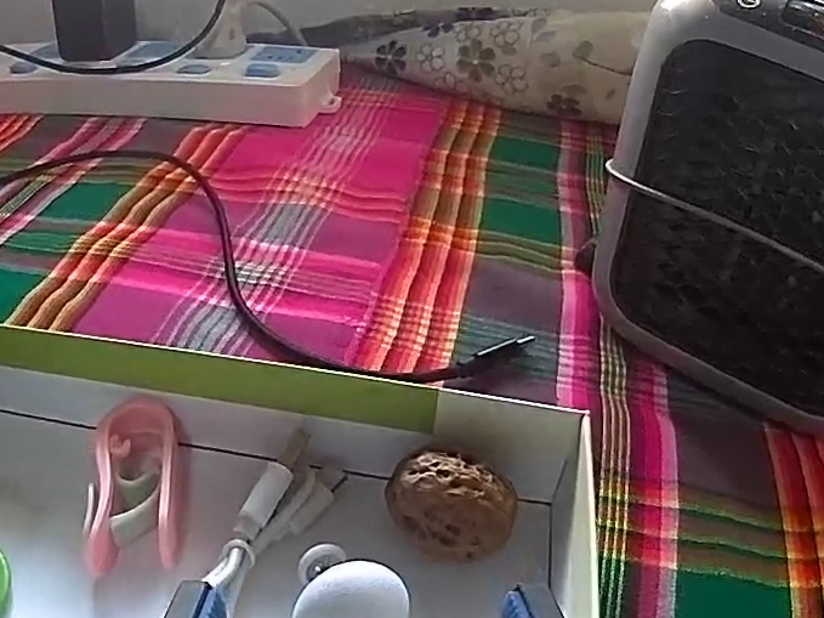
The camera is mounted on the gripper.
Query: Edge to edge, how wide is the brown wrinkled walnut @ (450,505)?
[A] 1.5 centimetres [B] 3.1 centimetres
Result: B
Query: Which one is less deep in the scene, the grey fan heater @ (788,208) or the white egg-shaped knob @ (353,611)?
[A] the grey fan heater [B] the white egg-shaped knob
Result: B
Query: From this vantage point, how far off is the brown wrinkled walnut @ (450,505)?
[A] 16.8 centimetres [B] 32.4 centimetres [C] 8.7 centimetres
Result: A
